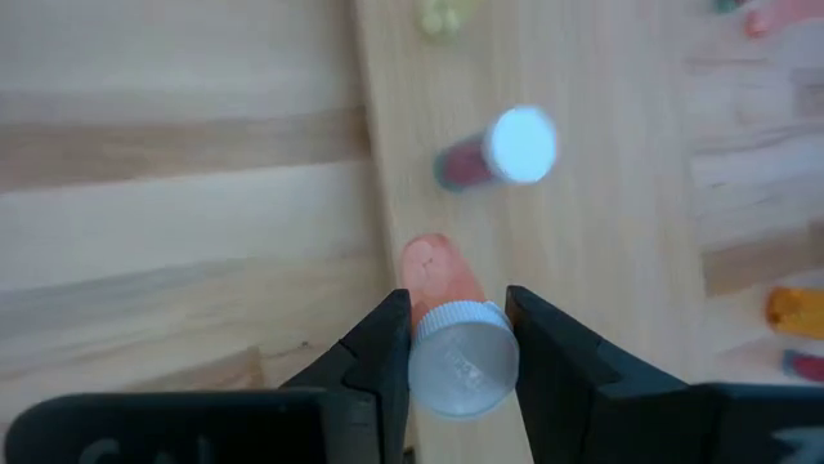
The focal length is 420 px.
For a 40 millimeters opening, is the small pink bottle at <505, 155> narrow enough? Yes
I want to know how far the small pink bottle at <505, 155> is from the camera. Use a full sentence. The range from the camera to the small pink bottle at <505, 155> is 14.1 centimeters.
